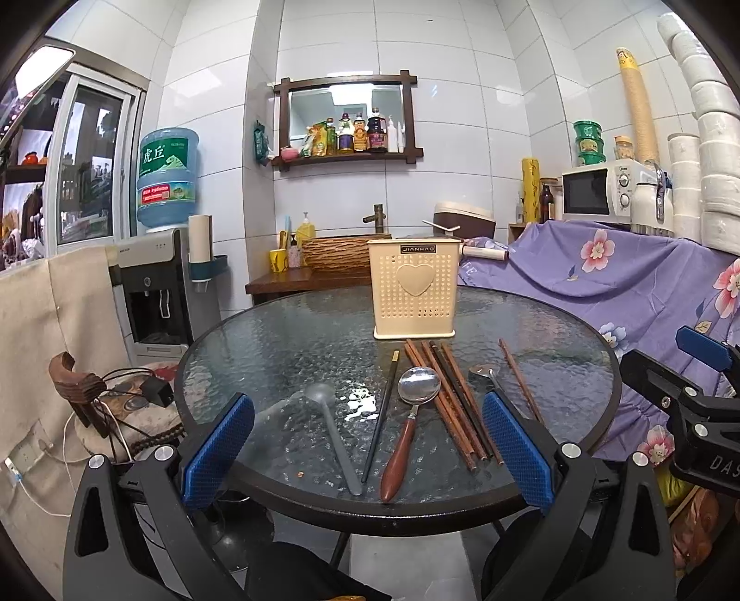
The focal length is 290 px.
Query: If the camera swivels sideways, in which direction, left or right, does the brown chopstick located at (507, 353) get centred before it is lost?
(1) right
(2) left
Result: 1
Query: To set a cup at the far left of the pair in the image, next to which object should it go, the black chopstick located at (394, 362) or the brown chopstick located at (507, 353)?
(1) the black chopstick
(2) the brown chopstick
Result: 1
